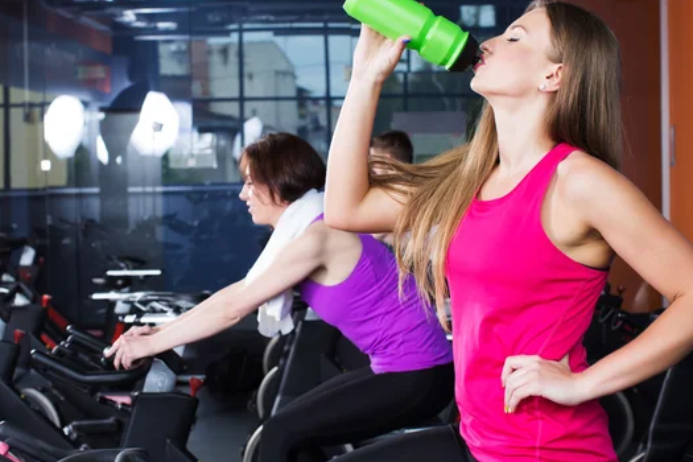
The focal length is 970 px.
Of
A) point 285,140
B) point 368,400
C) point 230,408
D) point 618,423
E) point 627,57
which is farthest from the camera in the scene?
point 627,57

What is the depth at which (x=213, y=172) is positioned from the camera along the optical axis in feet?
27.1

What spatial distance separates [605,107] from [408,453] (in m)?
0.63

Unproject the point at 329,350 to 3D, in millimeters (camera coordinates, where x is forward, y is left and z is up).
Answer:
(4289, 76, -530)

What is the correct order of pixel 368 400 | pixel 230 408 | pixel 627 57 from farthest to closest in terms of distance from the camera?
pixel 627 57, pixel 230 408, pixel 368 400

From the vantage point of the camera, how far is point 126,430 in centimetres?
279

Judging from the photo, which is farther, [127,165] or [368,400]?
[127,165]

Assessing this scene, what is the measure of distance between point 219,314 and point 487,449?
1179 mm

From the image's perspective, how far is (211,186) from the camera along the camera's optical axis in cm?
826

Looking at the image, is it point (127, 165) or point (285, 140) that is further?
point (127, 165)

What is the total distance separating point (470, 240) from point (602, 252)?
192 millimetres

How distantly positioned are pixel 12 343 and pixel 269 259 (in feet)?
5.47

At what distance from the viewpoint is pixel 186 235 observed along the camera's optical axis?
324 inches

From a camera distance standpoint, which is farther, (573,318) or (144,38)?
(144,38)

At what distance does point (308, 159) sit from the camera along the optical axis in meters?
2.83

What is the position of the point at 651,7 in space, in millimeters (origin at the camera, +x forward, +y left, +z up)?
(7631, -2393, 1756)

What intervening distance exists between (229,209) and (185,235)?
43 centimetres

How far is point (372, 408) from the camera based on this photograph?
233cm

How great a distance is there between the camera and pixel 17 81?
7864mm

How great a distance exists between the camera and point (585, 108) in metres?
1.47

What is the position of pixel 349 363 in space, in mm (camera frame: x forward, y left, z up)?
(4672, -13, -641)

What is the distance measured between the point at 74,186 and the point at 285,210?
19.4 ft

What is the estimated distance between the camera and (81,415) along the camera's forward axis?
4587mm
